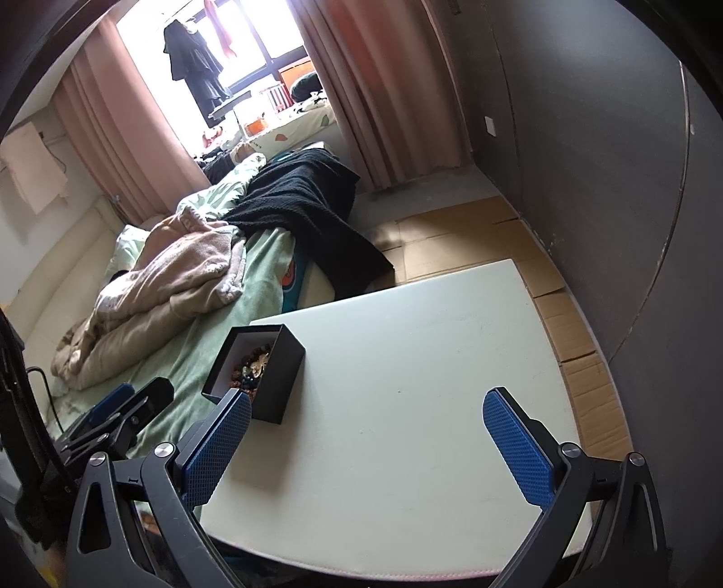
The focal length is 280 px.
**Judge whether the spot at pixel (458, 363) lies more than 0.7 ft away from the camera.**
Yes.

**Distance of the spot at pixel (462, 208) from the lens?**
4.0 ft.

**How far back from the lens is the spot at pixel (190, 440)?**
0.2 ft.

**Distance between the spot at pixel (458, 363) and the spot at pixel (381, 196) please**
4.9 ft.

**Which is closest to the camera between the spot at pixel (406, 545) and the spot at pixel (381, 196)?**
The spot at pixel (406, 545).

